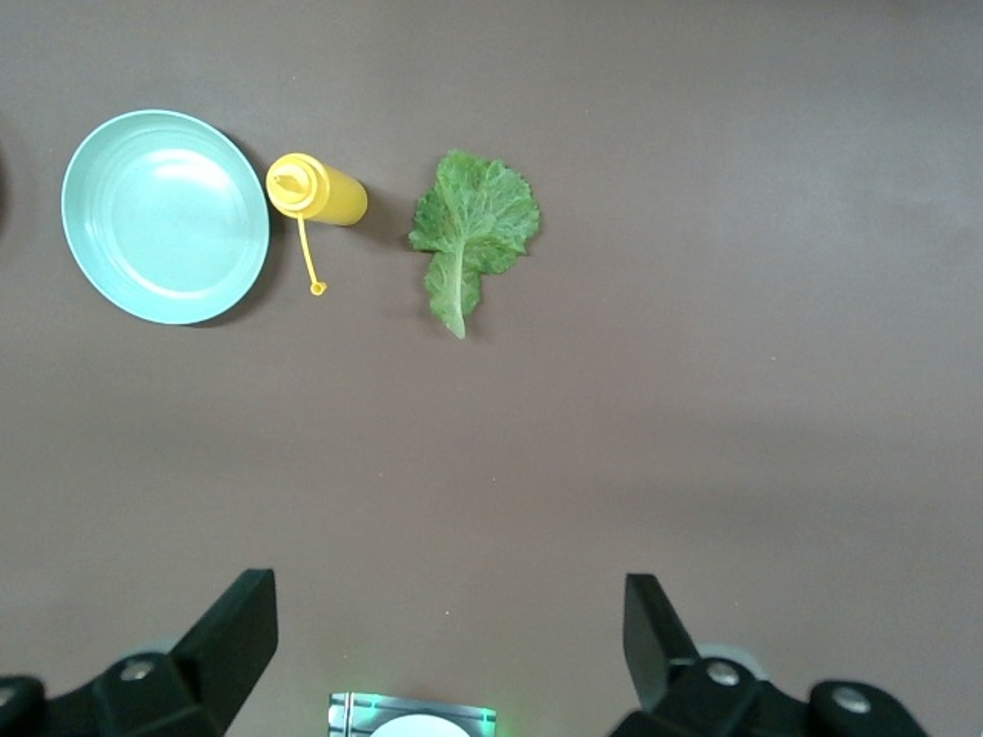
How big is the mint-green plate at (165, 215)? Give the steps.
Real span ≈ 20.0 cm
Opposite edges: (165, 111), (165, 323)
Apparent span = 323 − 111 = 212 px
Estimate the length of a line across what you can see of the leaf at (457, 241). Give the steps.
Real span ≈ 13.6 cm
Opposite edges: (426, 284), (511, 169)
Apparent span = √((511 − 426)² + (284 − 169)²) = 143 px
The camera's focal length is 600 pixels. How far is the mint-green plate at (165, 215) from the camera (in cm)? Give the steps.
Depth = focal length × real span / apparent span = 600 × 20.0 / 212 = 56.6 cm
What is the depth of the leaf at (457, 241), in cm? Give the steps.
Depth = focal length × real span / apparent span = 600 × 13.6 / 143 = 57.1 cm
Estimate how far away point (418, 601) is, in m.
0.674
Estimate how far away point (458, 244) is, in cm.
56.7
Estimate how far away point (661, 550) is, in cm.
65.6
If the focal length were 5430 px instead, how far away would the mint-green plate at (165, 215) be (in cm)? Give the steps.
Depth = focal length × real span / apparent span = 5430 × 20.0 / 212 = 512.3 cm
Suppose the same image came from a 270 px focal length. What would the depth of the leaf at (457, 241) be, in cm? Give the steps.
Depth = focal length × real span / apparent span = 270 × 13.6 / 143 = 25.7 cm
